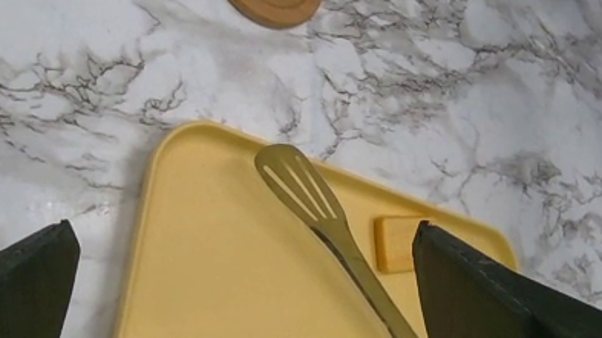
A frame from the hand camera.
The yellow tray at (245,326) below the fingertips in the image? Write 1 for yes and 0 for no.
1
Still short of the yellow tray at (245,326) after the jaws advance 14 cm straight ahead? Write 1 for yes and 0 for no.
0
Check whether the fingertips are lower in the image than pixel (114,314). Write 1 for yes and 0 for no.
0
